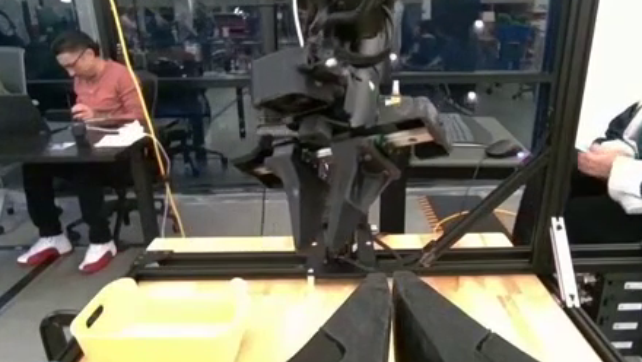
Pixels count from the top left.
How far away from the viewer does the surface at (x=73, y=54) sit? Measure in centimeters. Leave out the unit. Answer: 233.3
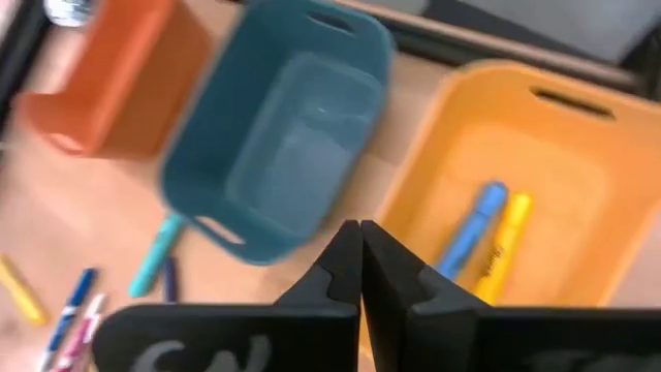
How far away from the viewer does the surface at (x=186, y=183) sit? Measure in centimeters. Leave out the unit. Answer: 30.6
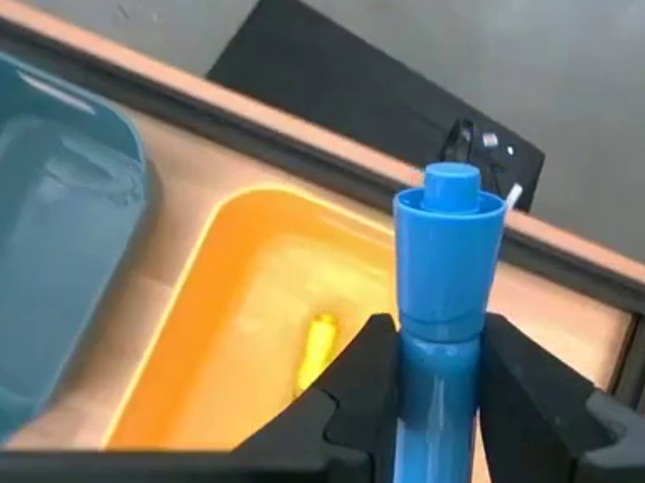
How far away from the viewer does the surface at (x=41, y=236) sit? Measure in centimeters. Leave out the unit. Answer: 37.5
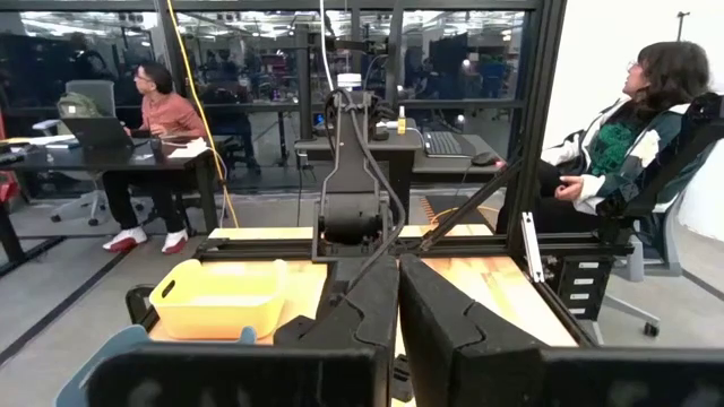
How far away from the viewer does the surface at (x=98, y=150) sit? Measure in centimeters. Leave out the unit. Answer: 204.3
